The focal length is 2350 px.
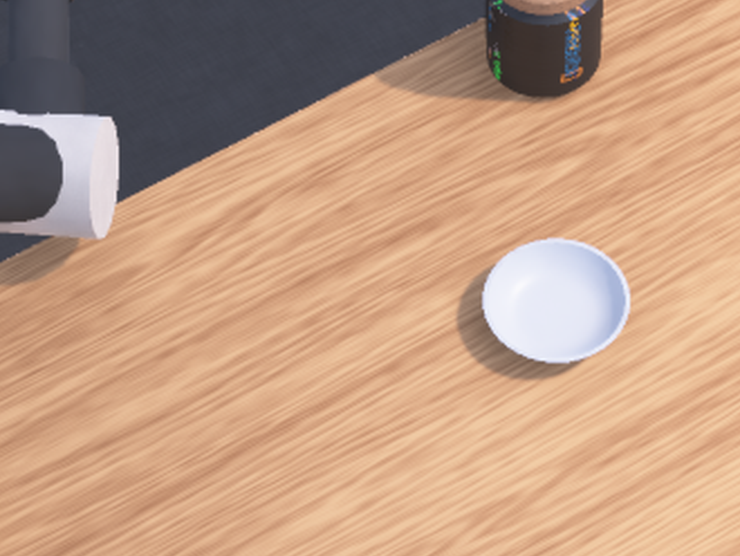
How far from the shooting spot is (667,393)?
1.512 m

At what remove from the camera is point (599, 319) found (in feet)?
5.050

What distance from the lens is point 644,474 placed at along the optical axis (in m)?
1.480

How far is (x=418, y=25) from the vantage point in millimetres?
2766

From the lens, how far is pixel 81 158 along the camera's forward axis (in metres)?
1.511

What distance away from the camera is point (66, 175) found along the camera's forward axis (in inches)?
59.47

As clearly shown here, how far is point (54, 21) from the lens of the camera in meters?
1.587

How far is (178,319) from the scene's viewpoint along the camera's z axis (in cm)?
156.3

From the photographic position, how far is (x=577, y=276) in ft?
5.110
